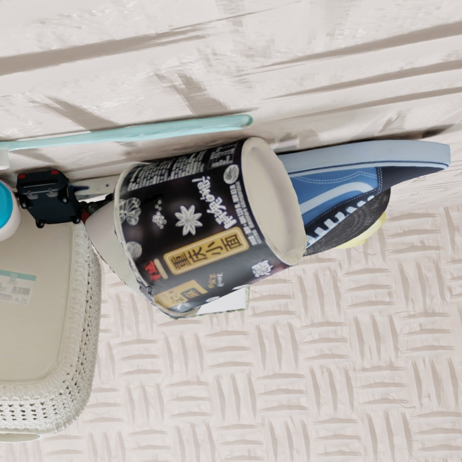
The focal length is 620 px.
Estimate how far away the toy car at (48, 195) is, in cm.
55.0
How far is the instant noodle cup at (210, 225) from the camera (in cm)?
50.2
